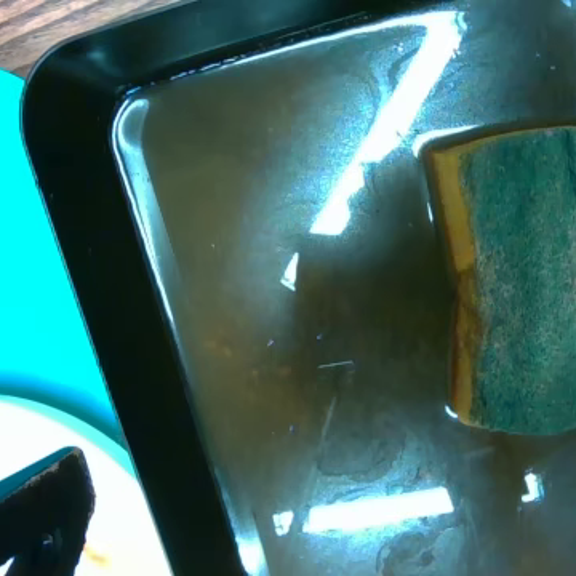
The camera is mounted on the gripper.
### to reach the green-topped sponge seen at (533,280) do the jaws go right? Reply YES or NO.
YES

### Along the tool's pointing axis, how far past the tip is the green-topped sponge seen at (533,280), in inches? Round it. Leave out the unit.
3

